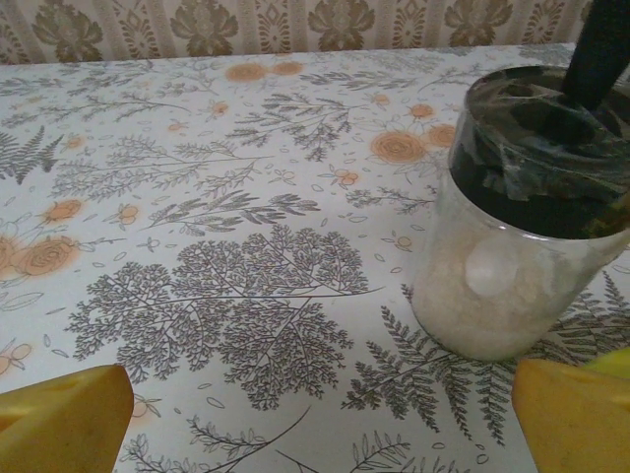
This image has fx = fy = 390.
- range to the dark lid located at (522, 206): 4.3 in
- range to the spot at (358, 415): 6.4 in
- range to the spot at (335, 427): 6.3 in
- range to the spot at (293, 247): 8.8 in
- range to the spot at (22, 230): 9.5 in
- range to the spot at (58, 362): 7.2 in
